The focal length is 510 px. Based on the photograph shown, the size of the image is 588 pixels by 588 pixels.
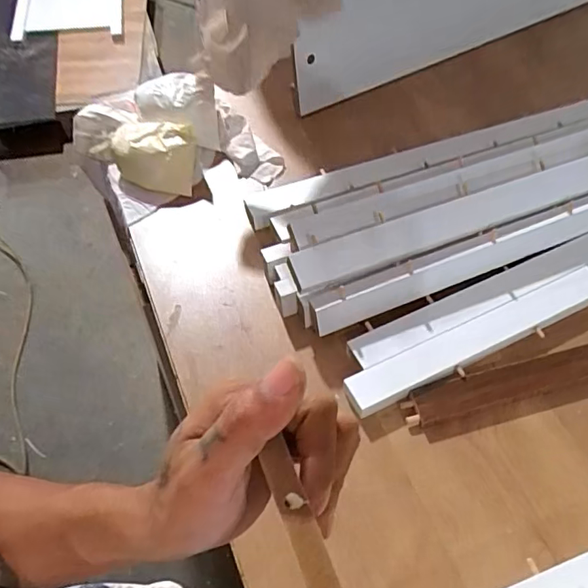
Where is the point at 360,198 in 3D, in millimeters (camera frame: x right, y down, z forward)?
(99, -133, 763)

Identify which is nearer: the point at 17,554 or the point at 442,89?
the point at 17,554

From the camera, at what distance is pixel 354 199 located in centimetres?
76.5

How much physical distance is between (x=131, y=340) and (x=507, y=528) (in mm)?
1477

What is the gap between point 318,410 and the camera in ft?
0.707

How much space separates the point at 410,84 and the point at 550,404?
2.362ft

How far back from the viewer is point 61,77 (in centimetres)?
232.9

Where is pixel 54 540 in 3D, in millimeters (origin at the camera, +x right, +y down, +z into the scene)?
(-132, 137, 283)

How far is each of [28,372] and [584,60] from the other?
178.2 centimetres

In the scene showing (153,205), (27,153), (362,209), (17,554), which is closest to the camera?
(17,554)

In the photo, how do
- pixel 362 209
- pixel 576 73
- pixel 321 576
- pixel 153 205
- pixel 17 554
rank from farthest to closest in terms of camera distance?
pixel 576 73 > pixel 153 205 > pixel 362 209 > pixel 17 554 > pixel 321 576

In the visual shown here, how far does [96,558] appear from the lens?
0.278m

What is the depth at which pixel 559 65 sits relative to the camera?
3.727 ft

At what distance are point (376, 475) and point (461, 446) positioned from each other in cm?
11.2

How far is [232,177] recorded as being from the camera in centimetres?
89.6

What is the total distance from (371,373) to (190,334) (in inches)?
9.90

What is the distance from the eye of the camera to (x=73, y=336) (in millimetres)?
1837

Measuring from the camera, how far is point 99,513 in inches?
10.35

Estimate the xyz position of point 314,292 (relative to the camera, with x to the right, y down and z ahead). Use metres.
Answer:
(0.028, 0.001, 0.665)

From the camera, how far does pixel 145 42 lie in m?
2.582

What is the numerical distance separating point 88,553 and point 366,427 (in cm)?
38.0

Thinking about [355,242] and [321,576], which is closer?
[321,576]
